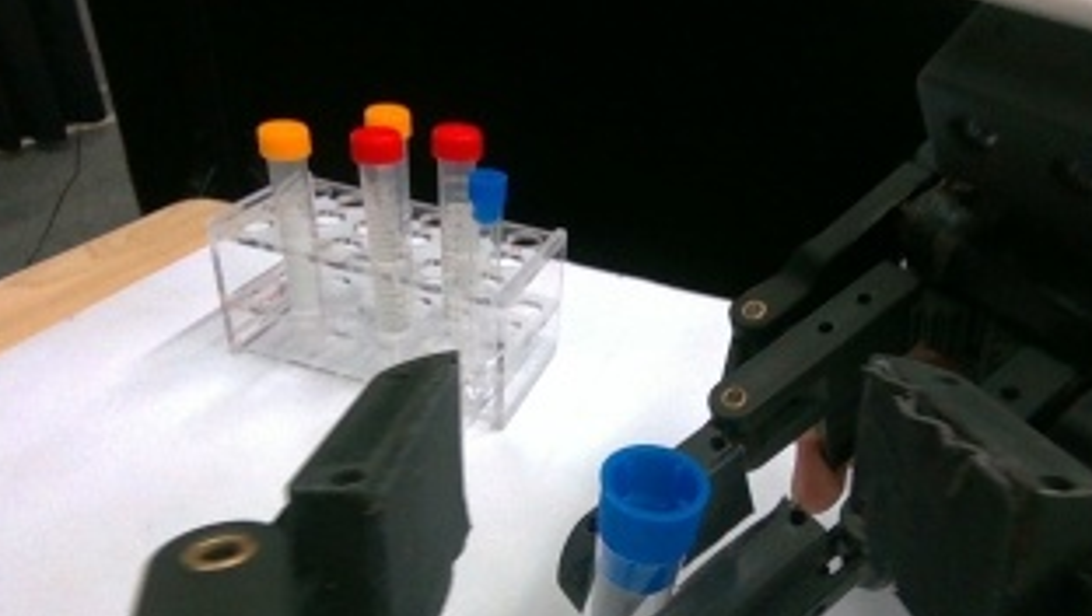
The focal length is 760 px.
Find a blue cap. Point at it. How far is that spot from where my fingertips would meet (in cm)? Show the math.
Where the fingertips would meet: pixel (656, 436), depth ≈ 11.4 cm
Blue cap: pixel (656, 481), depth ≈ 12.1 cm
Forward = object depth − fingertip depth = 12.1 − 11.4 = 0.7 cm
Right of the fingertips ≈ 0.1 cm
Down from the fingertips ≈ 0.8 cm
Total distance = √(forward² + right² + down²) = √(0.7² + 0.1² + 0.8²) = 1.1 cm
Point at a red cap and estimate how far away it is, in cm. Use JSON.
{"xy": [453, 134], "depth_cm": 33.3}
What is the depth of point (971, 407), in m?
0.08
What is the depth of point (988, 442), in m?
0.07
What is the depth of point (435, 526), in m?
0.09
